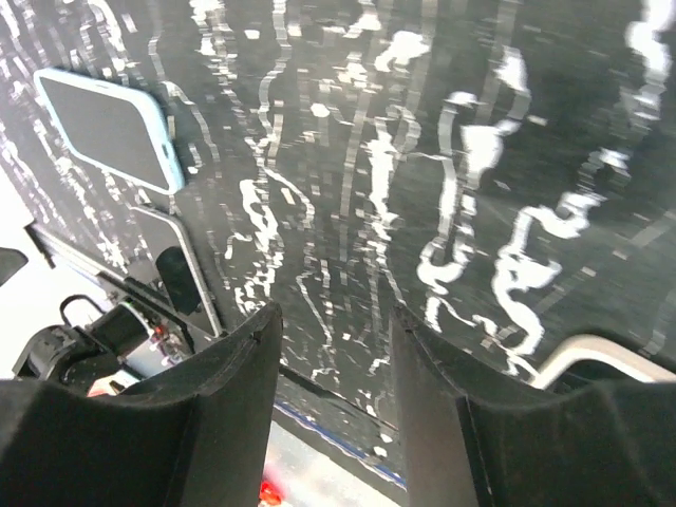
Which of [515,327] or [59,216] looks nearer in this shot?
[515,327]

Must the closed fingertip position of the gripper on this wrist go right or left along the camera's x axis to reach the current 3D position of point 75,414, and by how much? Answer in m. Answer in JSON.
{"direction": "left", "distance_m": 0.024}

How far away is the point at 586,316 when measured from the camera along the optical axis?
17.9 cm

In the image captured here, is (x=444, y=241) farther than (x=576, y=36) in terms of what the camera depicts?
Yes

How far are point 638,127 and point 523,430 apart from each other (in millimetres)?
128

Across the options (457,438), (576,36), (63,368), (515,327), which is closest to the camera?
(457,438)

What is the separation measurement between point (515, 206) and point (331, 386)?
9.88 inches

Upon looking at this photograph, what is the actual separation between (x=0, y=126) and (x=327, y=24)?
1.693 feet

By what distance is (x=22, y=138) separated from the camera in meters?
0.471

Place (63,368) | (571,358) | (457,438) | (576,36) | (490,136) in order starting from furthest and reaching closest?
(63,368), (571,358), (490,136), (576,36), (457,438)

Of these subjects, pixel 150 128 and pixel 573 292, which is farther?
pixel 150 128

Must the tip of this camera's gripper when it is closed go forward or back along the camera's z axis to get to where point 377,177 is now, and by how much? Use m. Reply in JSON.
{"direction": "forward", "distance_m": 0.054}

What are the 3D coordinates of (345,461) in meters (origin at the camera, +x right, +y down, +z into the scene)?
(0.008, 0.221, 0.448)

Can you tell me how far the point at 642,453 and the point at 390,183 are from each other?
0.581 ft

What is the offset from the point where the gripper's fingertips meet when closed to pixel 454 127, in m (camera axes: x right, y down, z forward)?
(0.048, -0.072, 0.017)

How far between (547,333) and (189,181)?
25.7 cm

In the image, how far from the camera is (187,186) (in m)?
0.314

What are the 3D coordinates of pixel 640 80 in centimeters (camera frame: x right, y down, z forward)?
(9.1, -5.3, 12.3)

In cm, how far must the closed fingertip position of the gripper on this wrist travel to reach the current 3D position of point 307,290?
15.2

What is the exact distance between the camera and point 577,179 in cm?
15.0

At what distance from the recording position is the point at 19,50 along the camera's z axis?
349 mm

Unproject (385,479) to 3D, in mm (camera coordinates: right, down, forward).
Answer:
(47, 222, 413)

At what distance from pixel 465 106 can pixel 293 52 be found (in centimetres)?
8.5

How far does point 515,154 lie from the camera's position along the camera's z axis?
0.518 ft

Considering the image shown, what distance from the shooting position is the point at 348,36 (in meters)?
0.170

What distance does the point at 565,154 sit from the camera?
14.7cm

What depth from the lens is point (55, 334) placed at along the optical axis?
497mm
